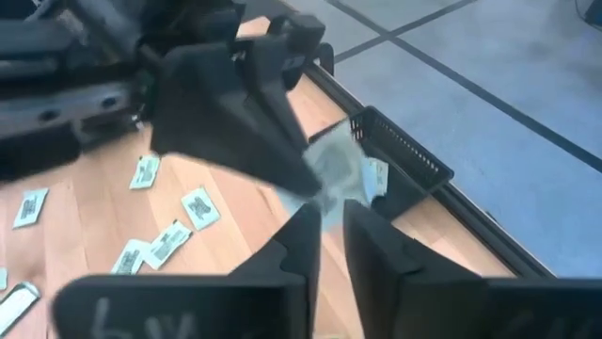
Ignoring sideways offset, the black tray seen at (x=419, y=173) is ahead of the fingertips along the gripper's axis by 0.280 metres.
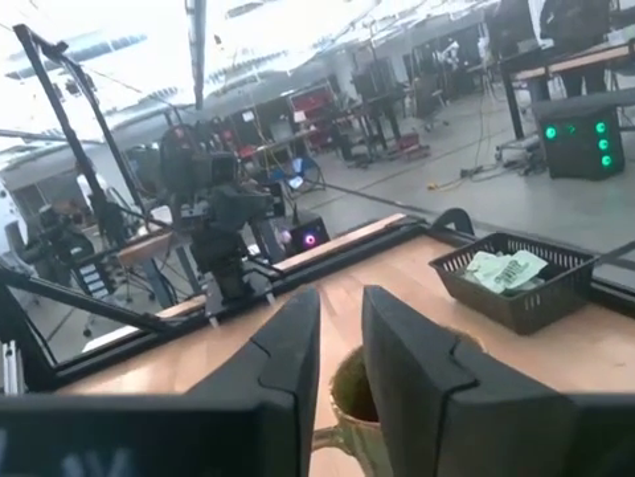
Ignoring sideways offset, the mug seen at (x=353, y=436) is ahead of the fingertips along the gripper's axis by 0.094 metres.
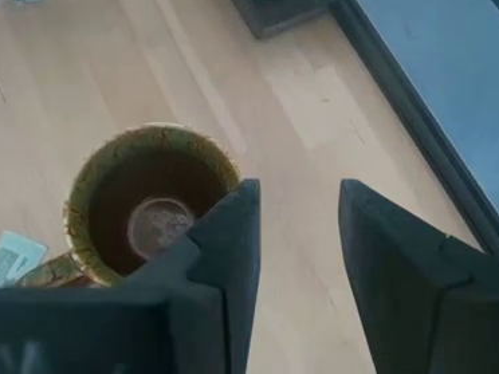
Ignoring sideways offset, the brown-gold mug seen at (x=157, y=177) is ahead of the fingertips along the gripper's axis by 0.181 metres.
